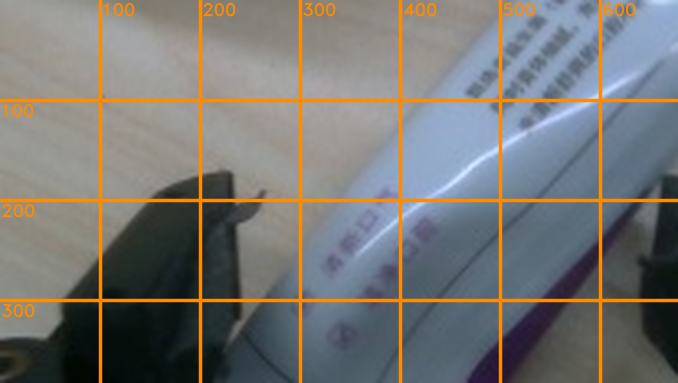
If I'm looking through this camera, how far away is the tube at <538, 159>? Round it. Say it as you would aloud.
nine centimetres

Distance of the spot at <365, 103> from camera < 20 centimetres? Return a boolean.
true

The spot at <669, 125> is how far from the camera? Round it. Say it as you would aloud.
nine centimetres

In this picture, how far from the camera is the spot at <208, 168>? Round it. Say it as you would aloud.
thirteen centimetres

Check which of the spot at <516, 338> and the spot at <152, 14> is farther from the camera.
the spot at <152, 14>

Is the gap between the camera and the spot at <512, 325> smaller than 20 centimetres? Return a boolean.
true

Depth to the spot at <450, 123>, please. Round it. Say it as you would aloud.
ten centimetres

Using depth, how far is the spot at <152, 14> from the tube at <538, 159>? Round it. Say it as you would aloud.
eight centimetres

